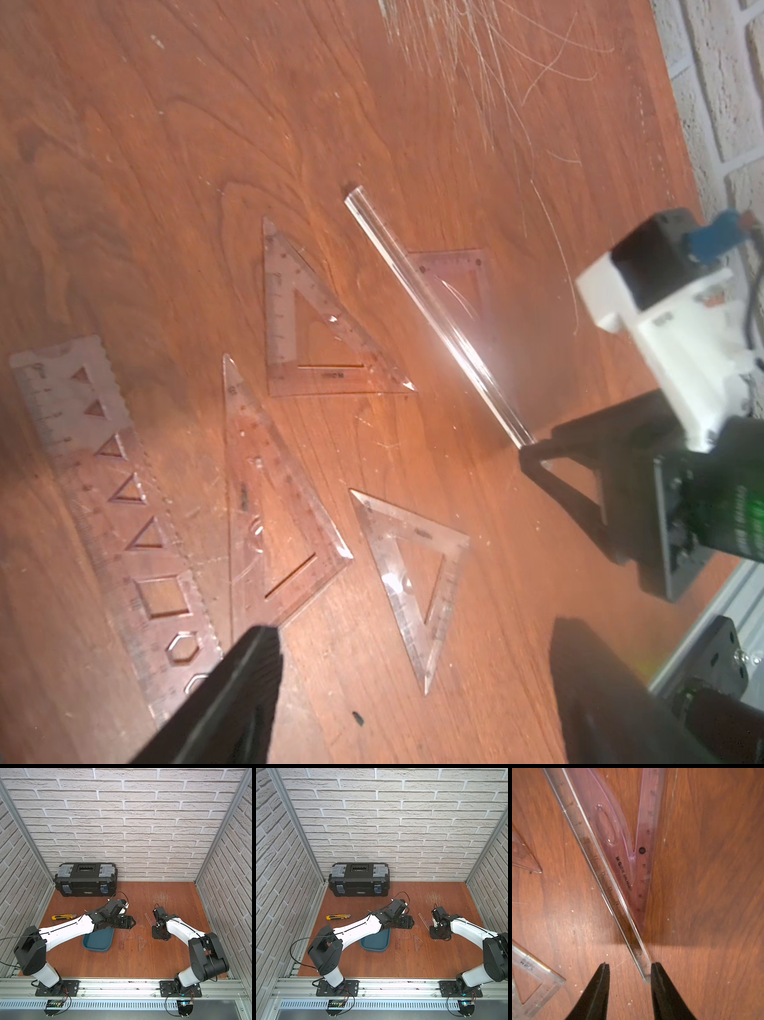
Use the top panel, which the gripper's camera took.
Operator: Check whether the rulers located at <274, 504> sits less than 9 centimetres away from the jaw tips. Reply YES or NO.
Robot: NO.
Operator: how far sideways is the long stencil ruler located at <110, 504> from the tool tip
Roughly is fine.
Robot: Left by 13 centimetres.
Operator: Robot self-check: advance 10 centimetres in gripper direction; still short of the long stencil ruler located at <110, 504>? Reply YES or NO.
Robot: NO.
